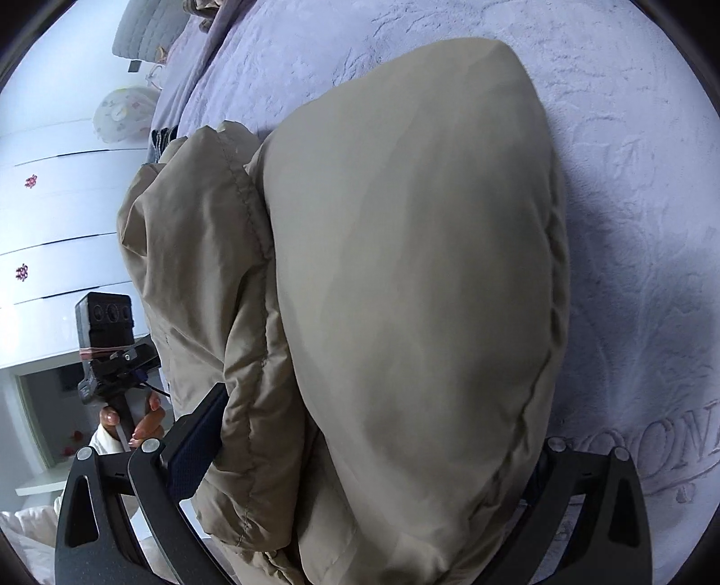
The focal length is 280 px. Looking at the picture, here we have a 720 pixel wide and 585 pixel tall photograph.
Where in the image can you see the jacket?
(405, 270)

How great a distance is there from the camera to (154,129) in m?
0.606

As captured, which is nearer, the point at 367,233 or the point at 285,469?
the point at 367,233

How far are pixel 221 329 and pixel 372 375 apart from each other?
0.067m

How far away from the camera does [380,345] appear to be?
0.061 metres

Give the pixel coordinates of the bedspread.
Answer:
(630, 135)

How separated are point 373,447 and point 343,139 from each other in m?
0.082

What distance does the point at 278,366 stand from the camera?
98 millimetres

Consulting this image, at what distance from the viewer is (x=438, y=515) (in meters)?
0.056

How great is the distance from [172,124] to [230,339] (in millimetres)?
841

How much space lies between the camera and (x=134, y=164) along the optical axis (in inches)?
57.15

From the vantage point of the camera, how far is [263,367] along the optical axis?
0.098m

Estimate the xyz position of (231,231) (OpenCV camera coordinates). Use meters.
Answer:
(-0.046, -0.029, 0.096)

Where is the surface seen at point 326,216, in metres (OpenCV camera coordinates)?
(-0.006, -0.024, 0.069)

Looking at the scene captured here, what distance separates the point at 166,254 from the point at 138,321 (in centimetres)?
195.4

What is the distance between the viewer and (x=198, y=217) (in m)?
0.093

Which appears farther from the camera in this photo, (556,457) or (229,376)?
(229,376)

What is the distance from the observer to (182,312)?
0.101 metres
